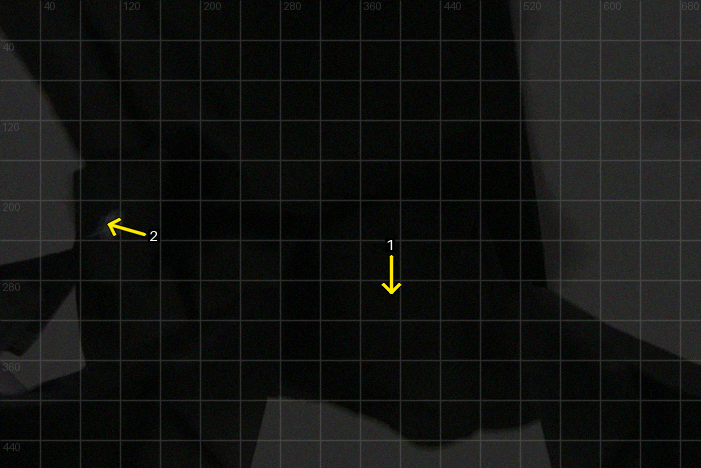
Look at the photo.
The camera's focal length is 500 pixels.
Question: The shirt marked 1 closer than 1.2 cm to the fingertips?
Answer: no

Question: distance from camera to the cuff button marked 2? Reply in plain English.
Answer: It's about 23.6 cm away.

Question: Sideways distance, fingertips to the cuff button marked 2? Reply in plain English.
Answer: Roughly 13.9 cm left for the cuff button marked 2.

